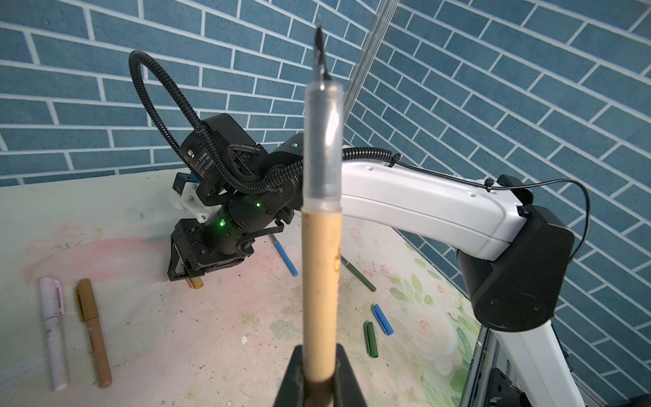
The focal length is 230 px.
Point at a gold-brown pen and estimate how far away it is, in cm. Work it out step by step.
Pixel: (86, 303)
Edges: (81, 280), (107, 387)
Apparent size = sqrt((107 - 81)^2 + (387 - 280)^2) = 110 px
Actual size ≈ 13.9 cm
Distance = focal length * actual size / apparent size = 230 * 13.9 / 110 = 29.1 cm
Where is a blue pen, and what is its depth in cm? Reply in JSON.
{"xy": [276, 243], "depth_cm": 48.6}
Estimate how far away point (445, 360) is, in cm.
46.3
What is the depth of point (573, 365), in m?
0.570
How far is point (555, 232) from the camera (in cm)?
17.4
